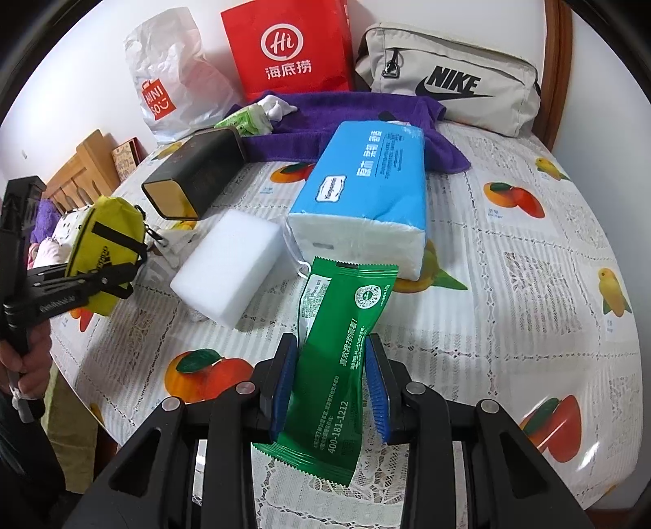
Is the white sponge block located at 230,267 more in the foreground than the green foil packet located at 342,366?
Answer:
No
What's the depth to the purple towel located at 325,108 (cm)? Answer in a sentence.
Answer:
It's roughly 39.0 cm from the lens.
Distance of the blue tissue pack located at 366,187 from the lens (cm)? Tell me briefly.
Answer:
Around 15.4 cm.
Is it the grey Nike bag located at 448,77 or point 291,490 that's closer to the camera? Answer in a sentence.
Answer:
It's point 291,490.
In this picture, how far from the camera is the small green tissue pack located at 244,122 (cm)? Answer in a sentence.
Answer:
I'd say 28.3 cm.
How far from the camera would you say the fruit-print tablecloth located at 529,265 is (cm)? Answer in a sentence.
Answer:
The camera is 17.2 cm from the fruit-print tablecloth located at 529,265.
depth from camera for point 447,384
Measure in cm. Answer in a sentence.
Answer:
It's 13.3 cm away.
